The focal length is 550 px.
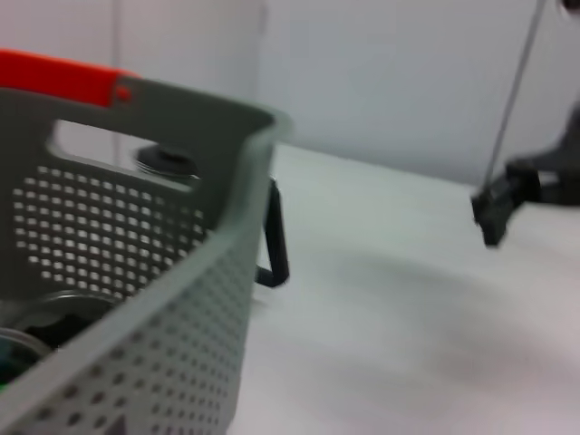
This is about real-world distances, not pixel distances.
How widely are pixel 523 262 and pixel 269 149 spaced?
17.13 inches

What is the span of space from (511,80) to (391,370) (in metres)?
0.558

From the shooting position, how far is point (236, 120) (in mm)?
305

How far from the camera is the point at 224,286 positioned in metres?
0.255

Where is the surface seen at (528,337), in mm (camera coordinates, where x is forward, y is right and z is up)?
(461, 203, -96)

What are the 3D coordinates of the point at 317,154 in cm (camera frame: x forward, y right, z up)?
(88.1, 5.4, 10.7)

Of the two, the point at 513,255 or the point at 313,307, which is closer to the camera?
the point at 313,307

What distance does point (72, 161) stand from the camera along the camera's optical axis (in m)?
0.369

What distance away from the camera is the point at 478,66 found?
31.60 inches

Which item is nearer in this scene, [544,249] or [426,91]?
[544,249]

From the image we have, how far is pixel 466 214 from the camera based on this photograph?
70.2 cm

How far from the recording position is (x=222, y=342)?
27.3 centimetres

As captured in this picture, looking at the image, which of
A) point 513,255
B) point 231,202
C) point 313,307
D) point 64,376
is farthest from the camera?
point 513,255

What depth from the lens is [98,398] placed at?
174 mm

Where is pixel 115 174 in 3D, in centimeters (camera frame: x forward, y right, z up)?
(36.3, -11.0, 3.1)

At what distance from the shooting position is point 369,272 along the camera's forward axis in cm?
53.7

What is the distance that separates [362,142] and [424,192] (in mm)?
173

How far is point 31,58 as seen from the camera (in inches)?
13.90

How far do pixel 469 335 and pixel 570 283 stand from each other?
174 millimetres

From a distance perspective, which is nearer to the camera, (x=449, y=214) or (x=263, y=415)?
(x=263, y=415)

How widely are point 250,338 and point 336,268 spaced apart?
5.68 inches

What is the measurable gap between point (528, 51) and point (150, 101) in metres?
0.633

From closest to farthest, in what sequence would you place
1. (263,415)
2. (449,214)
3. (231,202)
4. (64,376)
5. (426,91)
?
(64,376) < (231,202) < (263,415) < (449,214) < (426,91)
